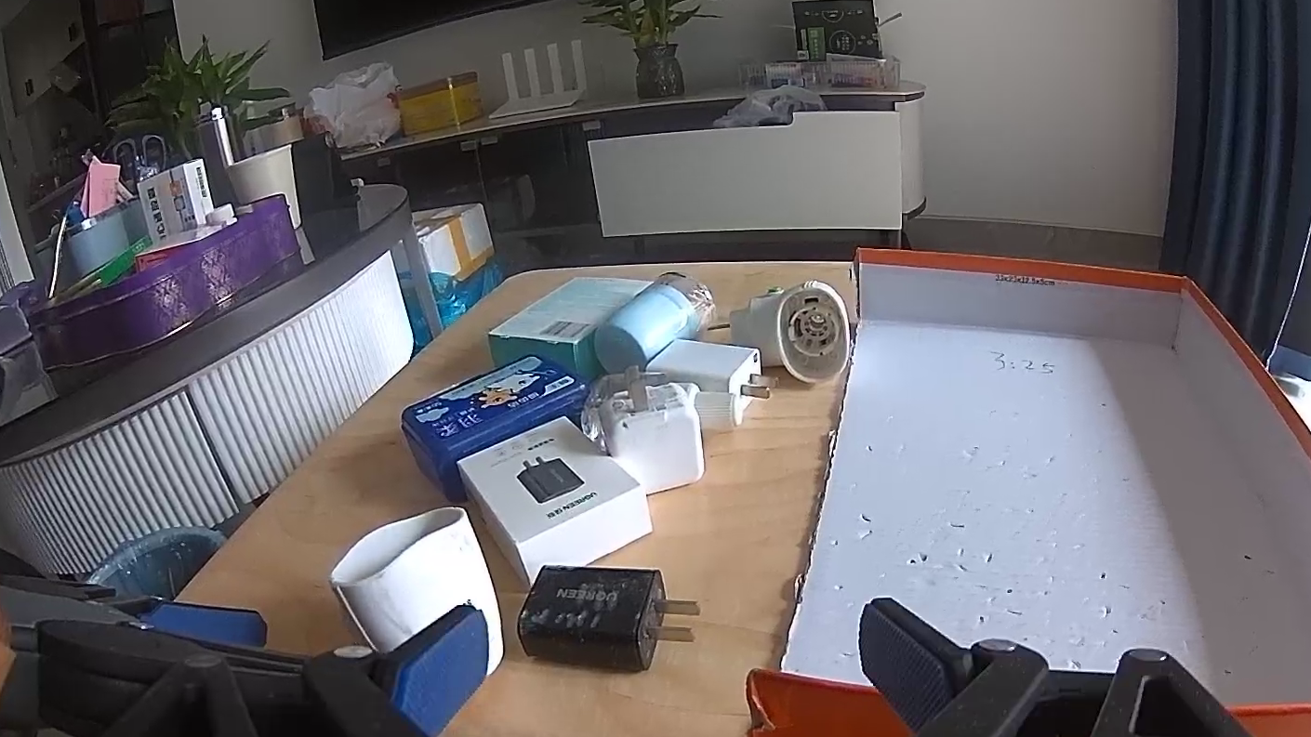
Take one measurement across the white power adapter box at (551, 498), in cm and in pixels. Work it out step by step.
Physical span ≈ 5.6 cm
Edge pixels: (490, 529), (619, 464)
Apparent span = √((619 - 490)² + (529 - 464)²) = 144 px
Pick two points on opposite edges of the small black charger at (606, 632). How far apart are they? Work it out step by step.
Physical span ≈ 3.3 cm
Edge pixels: (605, 669), (609, 567)
Apparent span = √((609 - 605)² + (669 - 567)²) = 102 px
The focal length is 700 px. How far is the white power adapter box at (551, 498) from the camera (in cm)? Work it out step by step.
Distance from the camera = focal length × physical span / apparent span = 700 × 5.6 / 144 = 27.2 cm
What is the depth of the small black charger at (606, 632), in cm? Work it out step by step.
Distance from the camera = focal length × physical span / apparent span = 700 × 3.3 / 102 = 22.6 cm
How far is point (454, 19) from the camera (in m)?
1.469
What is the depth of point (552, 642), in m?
0.214
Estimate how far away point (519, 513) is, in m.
0.255
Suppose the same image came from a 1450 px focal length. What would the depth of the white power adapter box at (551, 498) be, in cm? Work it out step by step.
Distance from the camera = focal length × physical span / apparent span = 1450 × 5.6 / 144 = 56.4 cm
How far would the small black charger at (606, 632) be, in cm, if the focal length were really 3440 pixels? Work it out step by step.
Distance from the camera = focal length × physical span / apparent span = 3440 × 3.3 / 102 = 111.3 cm
